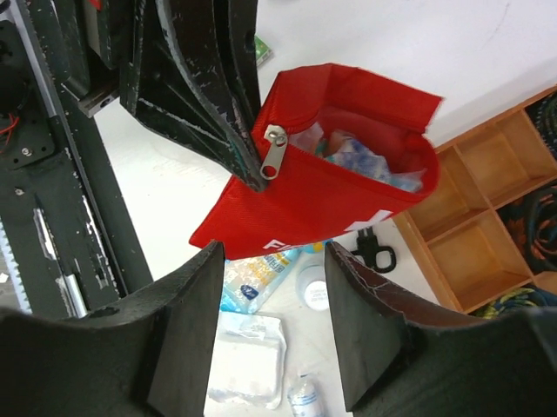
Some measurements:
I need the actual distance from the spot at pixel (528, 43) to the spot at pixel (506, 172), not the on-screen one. 17 cm
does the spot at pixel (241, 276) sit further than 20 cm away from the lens yep
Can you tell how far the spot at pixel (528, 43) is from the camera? 42 cm
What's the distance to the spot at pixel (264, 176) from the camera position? 18 cm
